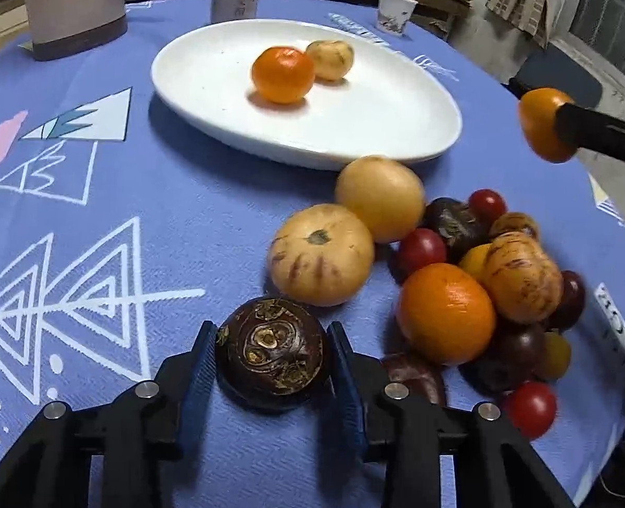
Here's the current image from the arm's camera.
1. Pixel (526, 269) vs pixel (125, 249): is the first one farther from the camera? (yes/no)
no
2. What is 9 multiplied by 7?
It is 63.
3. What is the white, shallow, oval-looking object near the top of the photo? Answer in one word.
Plate
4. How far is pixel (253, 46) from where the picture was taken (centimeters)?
28.2 centimeters
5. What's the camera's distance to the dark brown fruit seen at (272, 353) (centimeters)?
10.2 centimeters
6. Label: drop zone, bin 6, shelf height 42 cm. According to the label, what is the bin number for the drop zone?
The bin number is 6.
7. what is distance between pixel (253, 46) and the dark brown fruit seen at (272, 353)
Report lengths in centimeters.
31.2 centimeters
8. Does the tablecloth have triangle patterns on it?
Yes, it does.
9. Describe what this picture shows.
A black gripper closes around a dark brown round fruit on a patterned blue tablecloth, beside a pile of mixed fruit and a white plate holding two more pieces.
